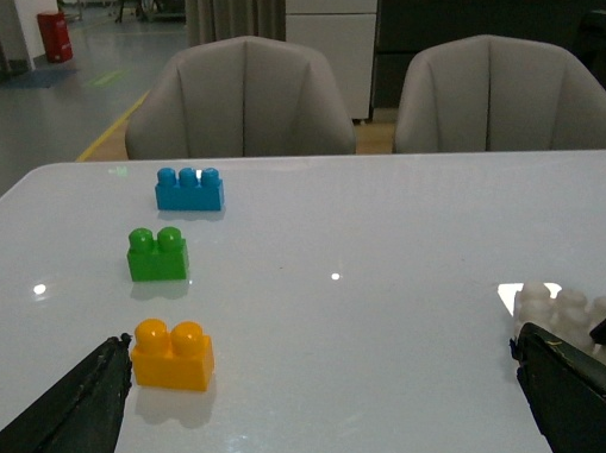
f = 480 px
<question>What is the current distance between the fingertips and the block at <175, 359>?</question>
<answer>~316 mm</answer>
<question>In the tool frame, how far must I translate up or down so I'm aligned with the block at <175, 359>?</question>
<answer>down by 221 mm</answer>
